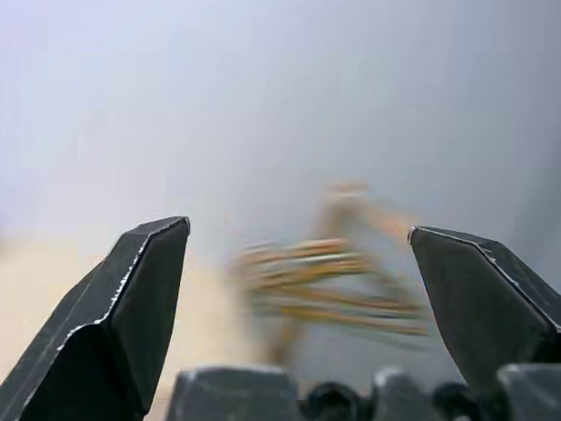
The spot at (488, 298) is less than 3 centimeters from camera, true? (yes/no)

No

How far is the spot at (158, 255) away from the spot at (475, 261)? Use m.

0.068 meters

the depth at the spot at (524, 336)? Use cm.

6.5 centimeters

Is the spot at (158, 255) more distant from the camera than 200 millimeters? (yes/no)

No

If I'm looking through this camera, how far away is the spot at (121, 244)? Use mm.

76 millimeters

